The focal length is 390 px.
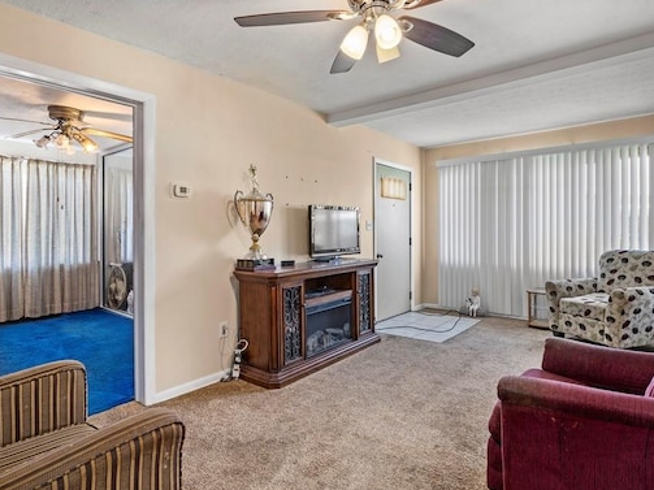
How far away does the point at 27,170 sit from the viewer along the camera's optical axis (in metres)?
5.22

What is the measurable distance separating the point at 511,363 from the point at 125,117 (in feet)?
14.6

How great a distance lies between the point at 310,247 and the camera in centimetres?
388

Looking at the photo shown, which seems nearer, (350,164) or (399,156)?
(350,164)

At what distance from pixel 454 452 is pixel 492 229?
3.74m

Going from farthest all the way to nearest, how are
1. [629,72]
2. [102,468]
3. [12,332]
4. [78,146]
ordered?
[78,146] > [12,332] > [629,72] > [102,468]

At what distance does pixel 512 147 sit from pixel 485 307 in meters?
2.18

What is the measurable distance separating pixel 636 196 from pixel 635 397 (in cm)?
387

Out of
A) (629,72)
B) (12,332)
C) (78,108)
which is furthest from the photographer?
(12,332)

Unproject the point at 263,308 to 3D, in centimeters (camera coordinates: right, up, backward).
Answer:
(-50, -50, -312)

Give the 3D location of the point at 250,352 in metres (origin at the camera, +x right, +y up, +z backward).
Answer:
(-0.62, -0.89, -3.23)

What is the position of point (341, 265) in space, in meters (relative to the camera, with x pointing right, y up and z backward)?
(0.14, -0.19, -3.67)

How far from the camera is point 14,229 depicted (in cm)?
513

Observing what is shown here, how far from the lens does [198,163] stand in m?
3.03

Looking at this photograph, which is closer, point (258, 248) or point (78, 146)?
point (258, 248)

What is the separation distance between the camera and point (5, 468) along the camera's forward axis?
4.04ft

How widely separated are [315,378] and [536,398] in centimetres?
205

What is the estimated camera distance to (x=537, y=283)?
4828 mm

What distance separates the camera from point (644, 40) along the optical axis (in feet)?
7.67

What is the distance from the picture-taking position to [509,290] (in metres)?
5.07

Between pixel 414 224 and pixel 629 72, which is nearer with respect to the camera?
pixel 629 72

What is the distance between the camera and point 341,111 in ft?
13.2

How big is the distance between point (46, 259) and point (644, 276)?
7.03m
